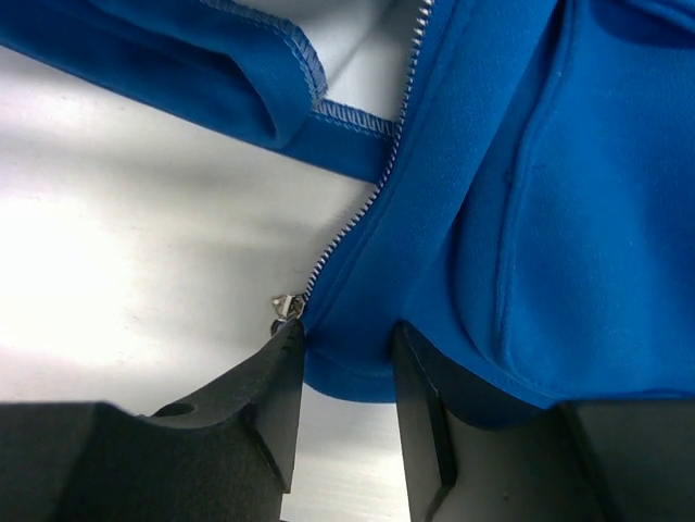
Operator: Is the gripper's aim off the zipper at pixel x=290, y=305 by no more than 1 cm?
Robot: no
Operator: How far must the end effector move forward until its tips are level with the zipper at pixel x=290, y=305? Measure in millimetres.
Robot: 16 mm
